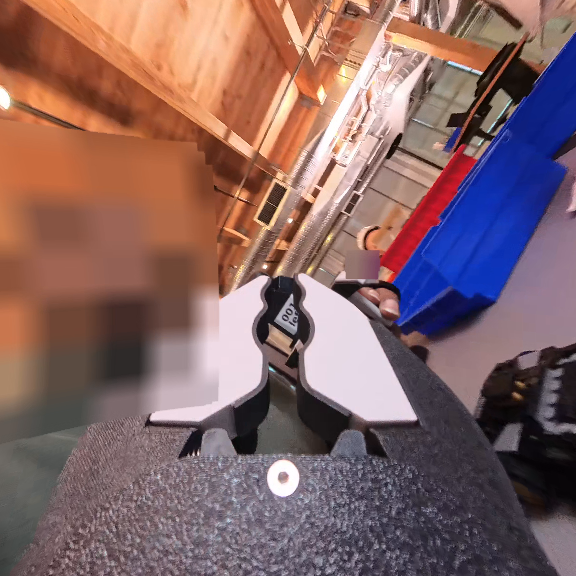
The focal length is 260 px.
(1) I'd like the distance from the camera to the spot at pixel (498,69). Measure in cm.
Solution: 252.4 cm
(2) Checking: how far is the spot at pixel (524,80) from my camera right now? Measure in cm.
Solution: 267.8 cm
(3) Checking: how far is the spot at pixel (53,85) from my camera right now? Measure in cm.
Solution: 190.4 cm
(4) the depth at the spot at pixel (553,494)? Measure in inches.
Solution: 4.8 in
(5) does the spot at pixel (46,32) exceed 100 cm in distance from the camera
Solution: yes
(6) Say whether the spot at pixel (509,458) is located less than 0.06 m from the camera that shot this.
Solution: no
